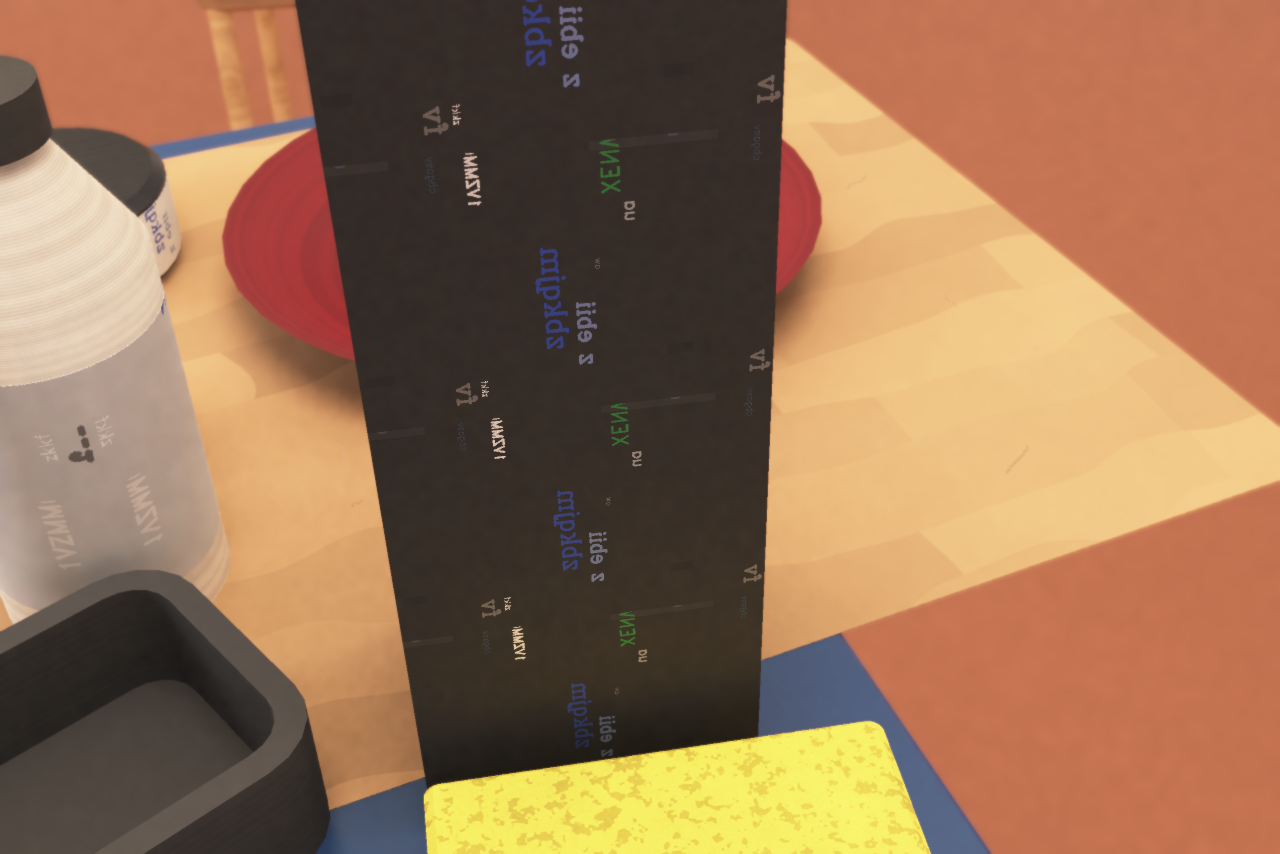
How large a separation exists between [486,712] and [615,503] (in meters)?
0.061

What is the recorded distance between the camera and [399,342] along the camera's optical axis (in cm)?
26.4

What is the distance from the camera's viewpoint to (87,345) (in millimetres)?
340

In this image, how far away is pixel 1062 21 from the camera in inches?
108.97

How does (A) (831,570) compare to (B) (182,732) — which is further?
(A) (831,570)

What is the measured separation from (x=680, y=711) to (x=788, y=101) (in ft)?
1.174

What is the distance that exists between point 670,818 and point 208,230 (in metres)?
0.335

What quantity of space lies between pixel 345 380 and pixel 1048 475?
0.711 feet

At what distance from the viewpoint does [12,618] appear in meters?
0.396

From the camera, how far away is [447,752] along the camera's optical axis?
330 millimetres

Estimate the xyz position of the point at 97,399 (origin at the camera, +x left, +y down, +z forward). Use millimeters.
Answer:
(124, -6, 349)

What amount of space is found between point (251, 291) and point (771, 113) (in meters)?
0.271

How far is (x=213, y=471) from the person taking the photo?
0.448 meters

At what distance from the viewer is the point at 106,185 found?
51.3cm

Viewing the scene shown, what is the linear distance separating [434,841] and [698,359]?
111 millimetres

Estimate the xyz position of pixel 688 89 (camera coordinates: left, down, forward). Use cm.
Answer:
(-0.8, -5.4, 24.3)

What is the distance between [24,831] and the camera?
344 mm

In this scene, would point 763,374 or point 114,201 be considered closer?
point 763,374

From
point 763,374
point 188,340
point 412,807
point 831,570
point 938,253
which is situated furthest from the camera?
point 938,253

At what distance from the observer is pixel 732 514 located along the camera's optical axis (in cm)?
30.1

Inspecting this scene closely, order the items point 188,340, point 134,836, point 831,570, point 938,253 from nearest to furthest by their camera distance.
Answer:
point 134,836 → point 831,570 → point 188,340 → point 938,253

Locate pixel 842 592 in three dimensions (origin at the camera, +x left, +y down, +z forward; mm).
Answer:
(-53, 44, 403)
